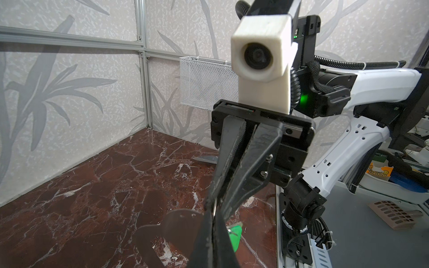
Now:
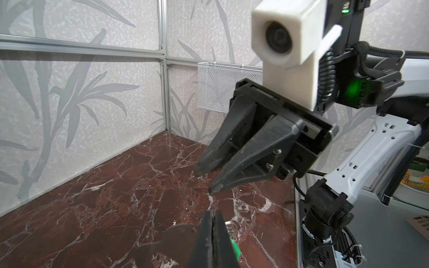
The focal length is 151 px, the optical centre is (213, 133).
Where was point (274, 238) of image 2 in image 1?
[257, 232]
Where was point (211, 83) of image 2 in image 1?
[194, 79]
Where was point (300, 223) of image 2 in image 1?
[280, 215]
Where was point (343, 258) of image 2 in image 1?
[317, 245]
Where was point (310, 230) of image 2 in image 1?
[288, 221]
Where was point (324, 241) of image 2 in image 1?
[300, 231]
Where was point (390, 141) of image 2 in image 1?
[361, 141]
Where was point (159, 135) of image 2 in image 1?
[140, 132]
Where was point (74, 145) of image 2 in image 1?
[42, 147]
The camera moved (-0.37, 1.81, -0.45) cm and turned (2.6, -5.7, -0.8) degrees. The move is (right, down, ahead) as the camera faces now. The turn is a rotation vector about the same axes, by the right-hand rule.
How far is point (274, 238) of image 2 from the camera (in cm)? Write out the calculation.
In image 1: (257, 232)
Lens distortion: small, but non-square pixels can throw off triangulation
Depth by eye ≈ 40.3 cm
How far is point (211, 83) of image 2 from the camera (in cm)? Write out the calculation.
In image 1: (194, 79)
Lens distortion: small
Corrected for the turn = (194, 79) rotated by (-2.6, 5.7, 0.8) degrees = (210, 87)
Disparity in y = 87 − 83 = 4 px, too small to triangulate
Depth by eye ≈ 71.0 cm
